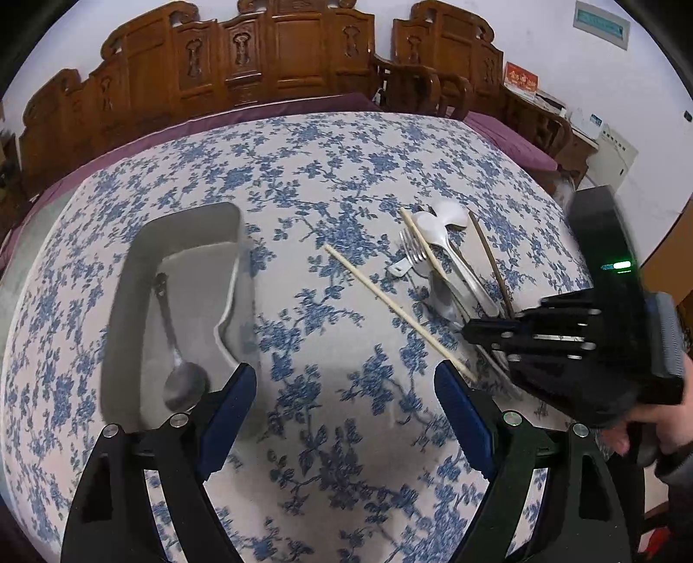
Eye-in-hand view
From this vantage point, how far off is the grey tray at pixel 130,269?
around 19.1 centimetres
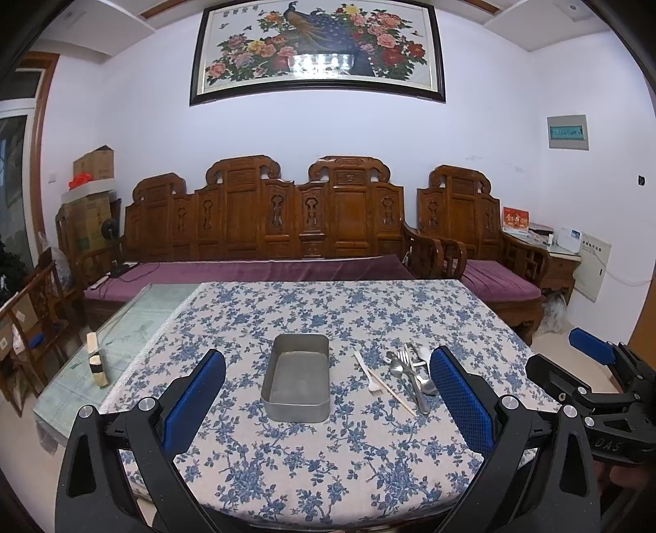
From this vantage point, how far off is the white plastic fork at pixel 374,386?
around 47.8 centimetres
